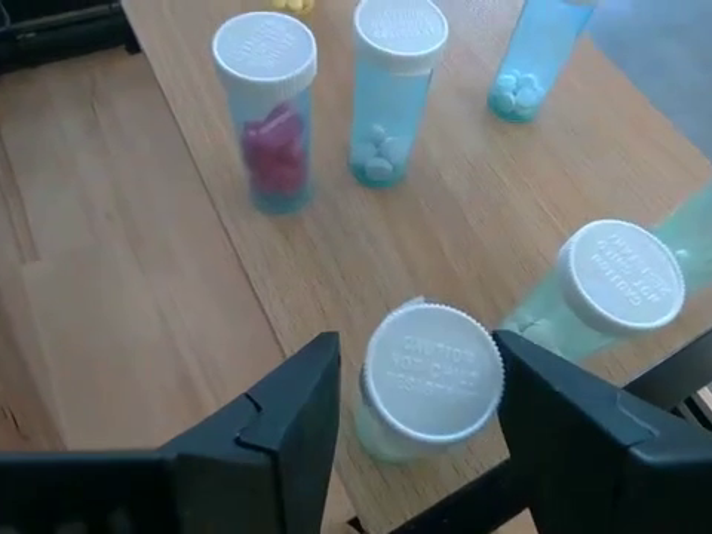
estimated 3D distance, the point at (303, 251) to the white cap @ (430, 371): 8.8 centimetres
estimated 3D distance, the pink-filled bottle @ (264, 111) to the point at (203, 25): 11.3 centimetres
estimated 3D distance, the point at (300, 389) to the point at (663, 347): 13.8 centimetres
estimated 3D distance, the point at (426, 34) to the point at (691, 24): 240.6 centimetres
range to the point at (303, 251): 16.5 centimetres
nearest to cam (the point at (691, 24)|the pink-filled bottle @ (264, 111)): the pink-filled bottle @ (264, 111)
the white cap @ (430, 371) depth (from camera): 8.6 centimetres
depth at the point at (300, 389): 7.6 centimetres
